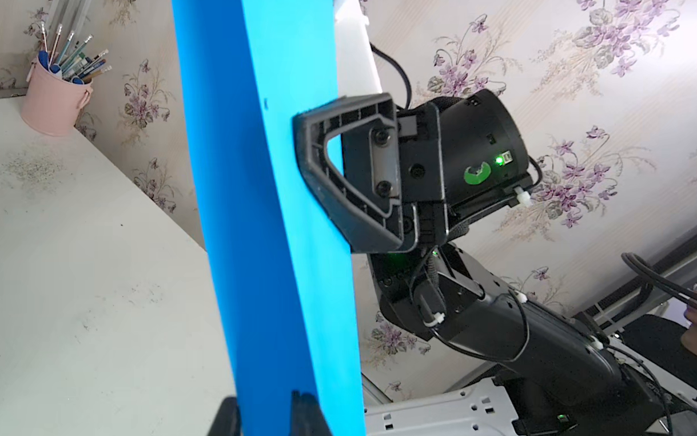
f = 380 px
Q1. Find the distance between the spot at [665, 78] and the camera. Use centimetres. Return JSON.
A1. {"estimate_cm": 59}

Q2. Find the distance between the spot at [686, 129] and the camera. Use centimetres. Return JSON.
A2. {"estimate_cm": 61}

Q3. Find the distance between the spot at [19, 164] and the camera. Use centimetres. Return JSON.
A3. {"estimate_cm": 54}

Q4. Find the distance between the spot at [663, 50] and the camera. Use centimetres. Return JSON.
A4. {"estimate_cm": 58}

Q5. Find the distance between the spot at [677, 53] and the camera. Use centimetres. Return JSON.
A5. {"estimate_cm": 58}

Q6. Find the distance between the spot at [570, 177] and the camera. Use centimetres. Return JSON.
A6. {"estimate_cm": 65}

